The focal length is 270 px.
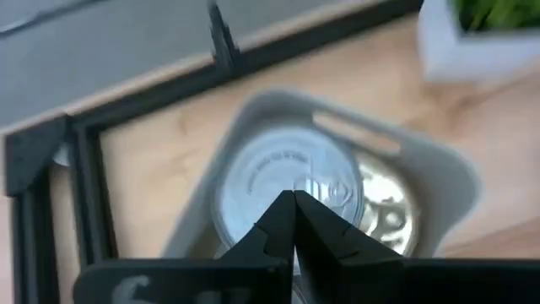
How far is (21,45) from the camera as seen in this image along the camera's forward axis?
1211 millimetres

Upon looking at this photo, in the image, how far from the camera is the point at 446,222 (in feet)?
0.68

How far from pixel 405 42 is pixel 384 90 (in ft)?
0.18

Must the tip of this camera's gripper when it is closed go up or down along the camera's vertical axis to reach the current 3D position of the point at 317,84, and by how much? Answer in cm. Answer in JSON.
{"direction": "up", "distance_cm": 8.5}

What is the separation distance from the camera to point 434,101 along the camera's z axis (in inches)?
9.38

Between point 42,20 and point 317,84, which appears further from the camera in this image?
point 42,20

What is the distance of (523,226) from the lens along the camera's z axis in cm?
20.3

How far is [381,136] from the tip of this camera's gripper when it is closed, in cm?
15.2

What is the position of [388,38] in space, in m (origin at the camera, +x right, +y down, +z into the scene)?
(0.112, -0.111, 0.261)

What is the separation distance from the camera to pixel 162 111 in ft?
0.86

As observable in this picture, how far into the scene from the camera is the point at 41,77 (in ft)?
3.75

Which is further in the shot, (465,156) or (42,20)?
(42,20)

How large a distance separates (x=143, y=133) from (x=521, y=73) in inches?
13.58

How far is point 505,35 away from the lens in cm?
16.5

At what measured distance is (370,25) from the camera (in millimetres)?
255

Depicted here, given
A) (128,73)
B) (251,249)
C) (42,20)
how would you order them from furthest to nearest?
1. (42,20)
2. (128,73)
3. (251,249)

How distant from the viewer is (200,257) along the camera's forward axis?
0.22 metres

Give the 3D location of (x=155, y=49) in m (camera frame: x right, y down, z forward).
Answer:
(-0.483, -0.437, 1.130)

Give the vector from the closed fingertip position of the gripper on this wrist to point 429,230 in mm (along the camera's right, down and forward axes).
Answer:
(111, 39, 98)

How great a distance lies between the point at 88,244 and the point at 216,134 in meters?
0.14

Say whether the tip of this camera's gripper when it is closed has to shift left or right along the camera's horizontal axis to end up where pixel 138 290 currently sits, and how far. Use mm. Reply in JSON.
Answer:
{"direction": "left", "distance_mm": 27}

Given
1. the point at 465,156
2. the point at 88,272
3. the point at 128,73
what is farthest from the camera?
the point at 128,73

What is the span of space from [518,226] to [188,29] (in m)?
1.23

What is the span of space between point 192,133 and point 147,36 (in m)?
1.11

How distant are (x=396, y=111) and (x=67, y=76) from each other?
53.00 inches

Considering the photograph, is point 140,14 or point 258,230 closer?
point 258,230

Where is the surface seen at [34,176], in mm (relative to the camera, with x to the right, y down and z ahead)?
(-202, 19, 230)
